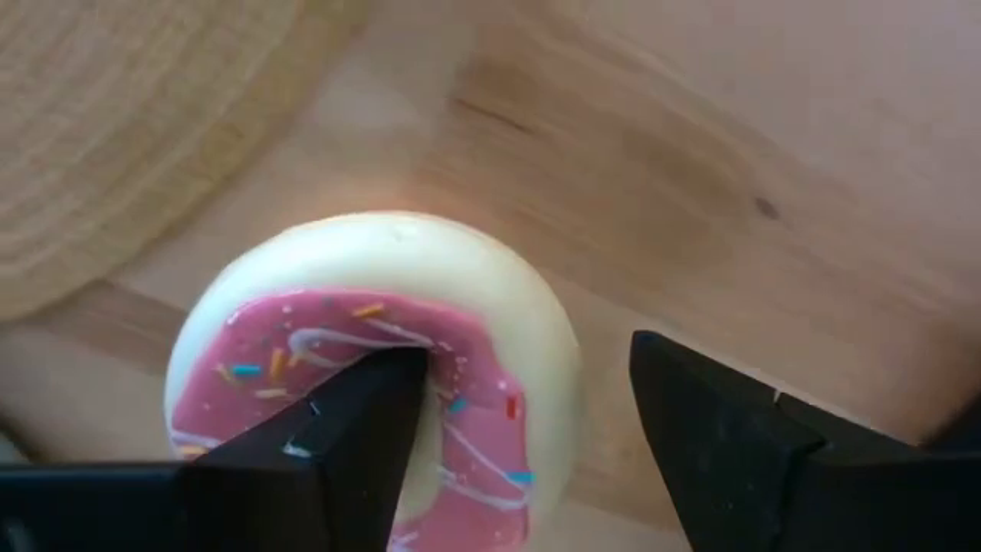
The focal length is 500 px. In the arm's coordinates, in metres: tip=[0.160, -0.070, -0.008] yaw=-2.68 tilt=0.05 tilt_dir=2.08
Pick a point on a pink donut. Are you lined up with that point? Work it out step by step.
Pink donut: at (365, 282)
Spot straight below the gripper: (537, 360)
Gap right in the picture ≈ -0.033 m
Gap up in the picture ≈ 0.023 m
Picture right, in the arm's axes = (cos(yaw), sin(yaw)) = (cos(-2.68), sin(-2.68)) = (-0.895, -0.445)
Picture up, in the arm's axes = (-sin(yaw), cos(yaw)) = (0.445, -0.895)
Move = gap right × picture right + gap up × picture up = -0.033 × (-0.895, -0.445) + 0.023 × (0.445, -0.895) = (0.040, -0.006) m
Goal = tip + move = (0.160, -0.070) + (0.040, -0.006) = (0.200, -0.076) m
Distance to move = √(0.040² + (-0.006)²) = 0.040 m
Lined up (within 0.02 m)? 0.040 ≥ 0.02, so no
